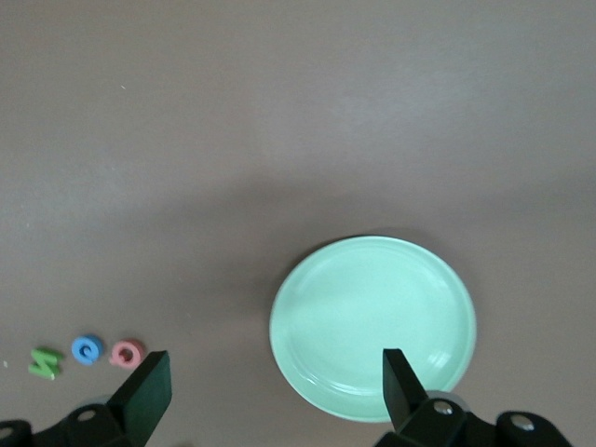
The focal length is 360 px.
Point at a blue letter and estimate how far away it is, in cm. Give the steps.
Pixel: (86, 350)
Edges: (76, 359), (97, 338)
Apparent span = sqrt((97 - 76)^2 + (359 - 338)^2) = 30 px
Physical span ≈ 3.5 cm
Depth = focal length * physical span / apparent span = 360 * 3.5 / 30 = 42.0 cm
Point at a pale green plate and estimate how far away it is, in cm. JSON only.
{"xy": [372, 320], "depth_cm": 37.4}
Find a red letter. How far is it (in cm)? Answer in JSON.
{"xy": [126, 352], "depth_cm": 40.8}
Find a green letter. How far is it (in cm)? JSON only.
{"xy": [45, 362], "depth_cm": 41.0}
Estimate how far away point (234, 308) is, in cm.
38.6
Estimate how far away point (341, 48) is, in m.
0.328
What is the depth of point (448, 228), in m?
0.353
